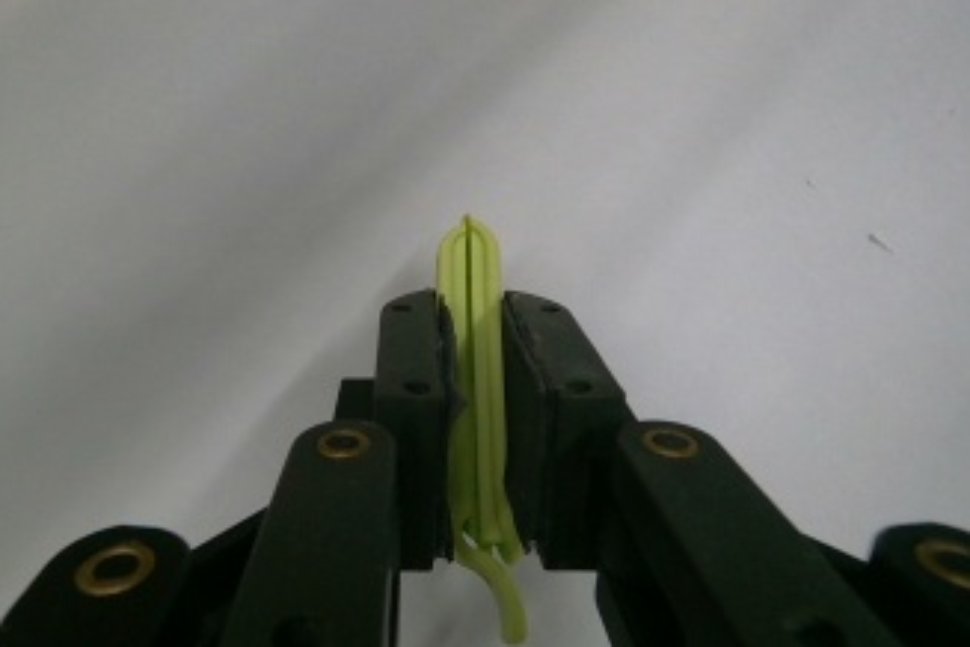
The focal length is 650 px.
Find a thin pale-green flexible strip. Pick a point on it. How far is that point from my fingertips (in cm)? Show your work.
Where the fingertips would meet: at (484, 359), depth ~ 11.2 cm
Thin pale-green flexible strip: at (485, 544), depth ~ 8.5 cm
Forward = object depth - fingertip depth = 8.5 - 11.2 = -2.7 cm
Right of the fingertips ~ -0.2 cm
Down from the fingertips ~ 2.4 cm
Straight-line distance = sqrt(forward**2 + right**2 + down**2) = sqrt((-2.7)**2 + (-0.2)**2 + 2.4**2) = 3.6 cm
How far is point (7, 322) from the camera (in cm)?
12.3
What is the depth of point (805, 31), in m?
0.156
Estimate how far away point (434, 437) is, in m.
0.078
